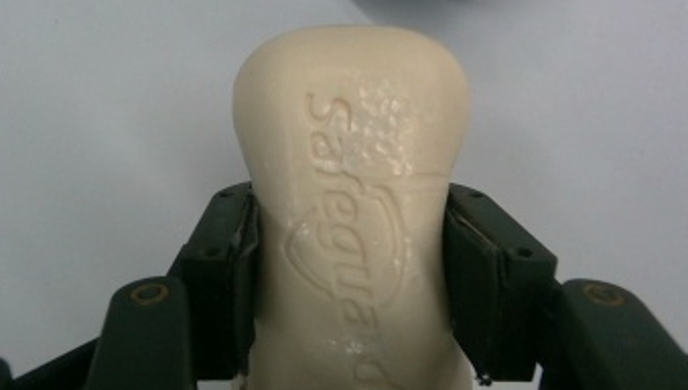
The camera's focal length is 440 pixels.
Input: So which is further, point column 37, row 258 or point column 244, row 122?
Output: point column 37, row 258
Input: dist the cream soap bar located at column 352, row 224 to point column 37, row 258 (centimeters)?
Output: about 15.3 cm
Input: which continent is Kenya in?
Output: Kenya is in Africa.
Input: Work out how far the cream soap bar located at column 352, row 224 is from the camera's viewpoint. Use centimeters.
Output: about 8.1 cm
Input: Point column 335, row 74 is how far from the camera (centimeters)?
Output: about 8.3 cm
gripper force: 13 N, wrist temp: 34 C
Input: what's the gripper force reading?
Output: The gripper force reads 13 N.
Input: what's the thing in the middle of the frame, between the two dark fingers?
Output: A bar of soap
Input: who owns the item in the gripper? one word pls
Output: Unknown
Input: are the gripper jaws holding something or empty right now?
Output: The jaws are closed on an object, one on each side of it.
